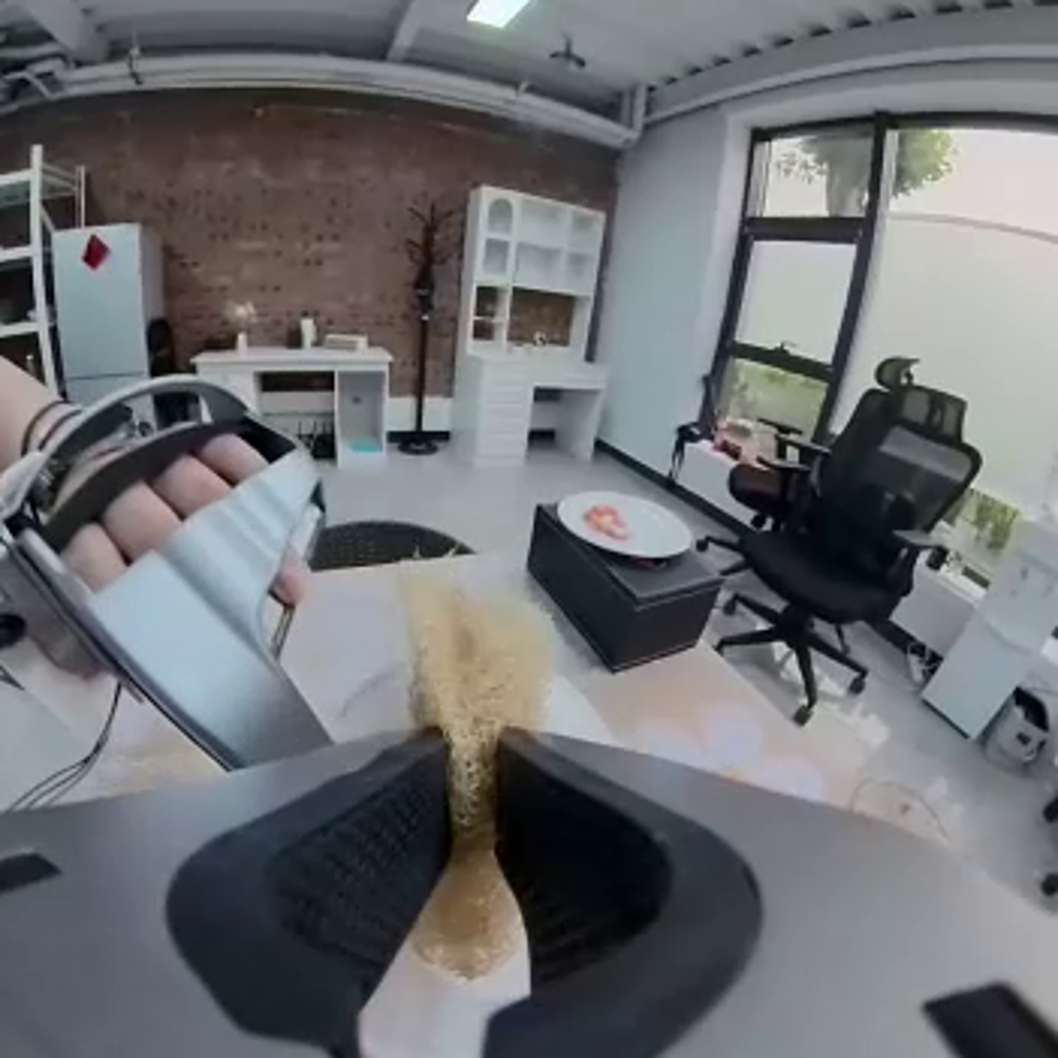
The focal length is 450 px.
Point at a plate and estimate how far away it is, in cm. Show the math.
Position in the image: (649, 529)
Endpoints: (558, 508), (692, 542)
Span in pixels = sqrt((692 - 558)^2 + (542 - 508)^2) = 138 px
True span ≈ 15.9 cm
Depth = focal length * true span / span in pixels = 450 * 15.9 / 138 = 51.8 cm
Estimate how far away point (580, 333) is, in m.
3.621
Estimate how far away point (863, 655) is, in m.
1.582
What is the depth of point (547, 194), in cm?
303.1
